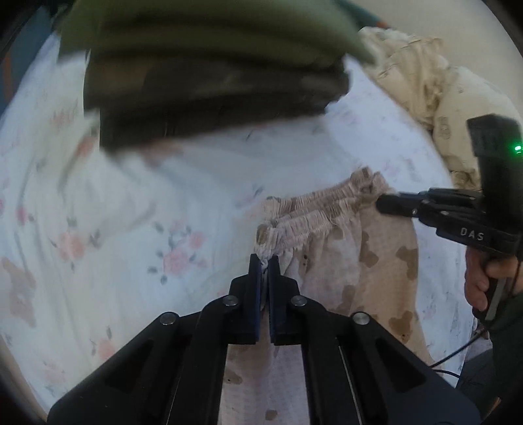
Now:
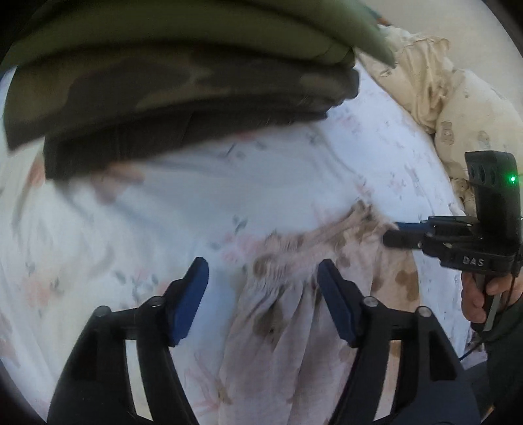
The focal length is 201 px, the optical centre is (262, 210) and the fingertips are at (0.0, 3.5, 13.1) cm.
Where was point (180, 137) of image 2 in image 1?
[213, 123]
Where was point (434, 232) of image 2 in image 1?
[431, 201]
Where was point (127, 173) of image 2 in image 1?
[170, 147]
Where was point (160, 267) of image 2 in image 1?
[193, 219]
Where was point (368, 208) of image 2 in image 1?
[369, 178]
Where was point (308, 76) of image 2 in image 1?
[306, 78]
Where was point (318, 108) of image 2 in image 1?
[317, 103]
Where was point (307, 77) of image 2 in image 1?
[306, 79]
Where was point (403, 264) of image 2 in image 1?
[404, 240]
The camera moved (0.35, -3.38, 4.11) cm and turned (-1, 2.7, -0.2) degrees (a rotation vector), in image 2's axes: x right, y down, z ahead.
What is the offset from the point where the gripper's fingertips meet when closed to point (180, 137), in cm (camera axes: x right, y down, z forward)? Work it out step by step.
Match in image 1: (213, 123)
Lens distortion: too large to triangulate
Estimated depth ≈ 13.0 cm
Right of the camera ≈ -5.9 cm
Down from the camera ≈ -5.3 cm
Offset = (right, down, depth) − fingertips = (-5.9, -5.3, 13.0) − (0.0, 3.5, 13.1) = (-5.9, -8.8, -0.1) cm
Between the fingers? no
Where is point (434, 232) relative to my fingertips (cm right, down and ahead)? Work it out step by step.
Match in image 1: (431, 201)
Lens distortion: too large to triangulate
Estimated depth ≈ 14.2 cm
Right of the camera ≈ 16.8 cm
Down from the camera ≈ 2.1 cm
Offset = (right, down, depth) − fingertips = (16.8, 2.1, 14.2) − (0.0, 3.5, 13.1) = (16.8, -1.4, 1.1) cm
Between the fingers? no
